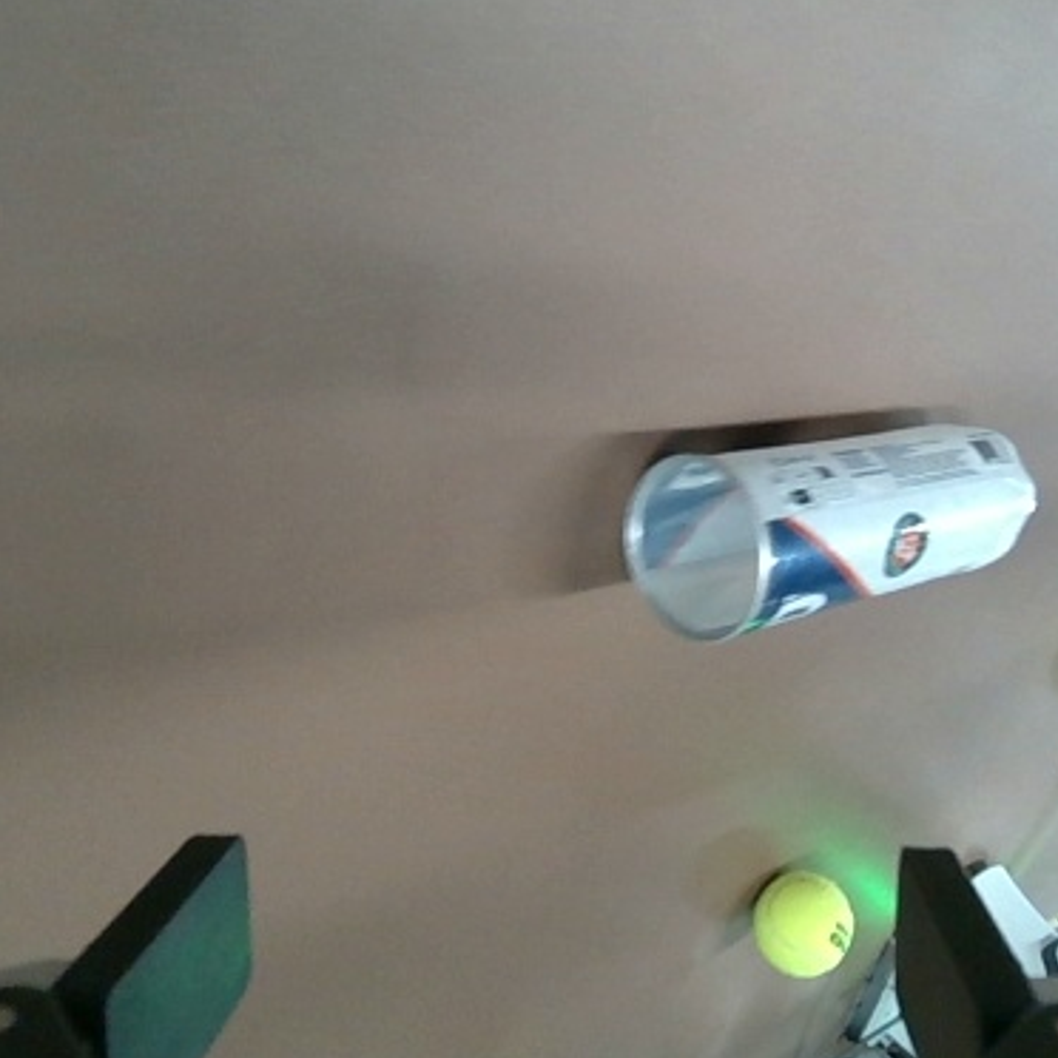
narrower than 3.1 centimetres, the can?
No.

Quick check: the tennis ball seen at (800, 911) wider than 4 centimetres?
Yes.

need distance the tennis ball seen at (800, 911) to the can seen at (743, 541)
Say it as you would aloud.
Forty centimetres.

